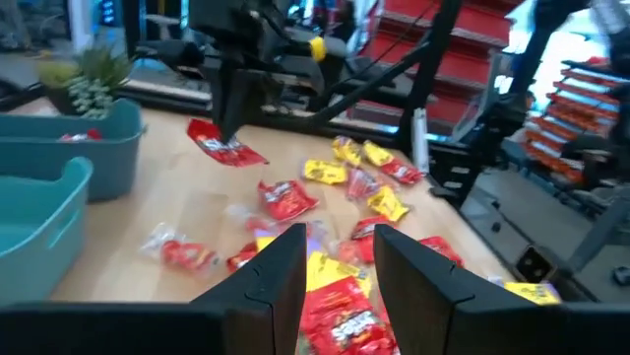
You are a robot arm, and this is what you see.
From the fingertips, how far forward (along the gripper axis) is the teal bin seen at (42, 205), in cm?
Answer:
The teal bin seen at (42, 205): 16 centimetres.
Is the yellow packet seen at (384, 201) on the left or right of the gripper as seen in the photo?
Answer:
Right, no doubt.
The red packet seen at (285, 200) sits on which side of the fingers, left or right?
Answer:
From what I can see, left.
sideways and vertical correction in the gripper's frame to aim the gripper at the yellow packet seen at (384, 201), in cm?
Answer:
Move 9 centimetres to the right and 14 centimetres down.
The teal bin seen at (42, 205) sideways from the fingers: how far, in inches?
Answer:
Around 10 inches to the left.
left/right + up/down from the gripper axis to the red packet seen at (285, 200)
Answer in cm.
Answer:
To center the red packet seen at (285, 200) on the tool axis, the gripper moves 5 centimetres to the left and 12 centimetres down.
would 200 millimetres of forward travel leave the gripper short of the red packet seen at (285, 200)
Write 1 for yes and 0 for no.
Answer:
1
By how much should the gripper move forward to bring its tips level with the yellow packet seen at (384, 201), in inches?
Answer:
14 inches.
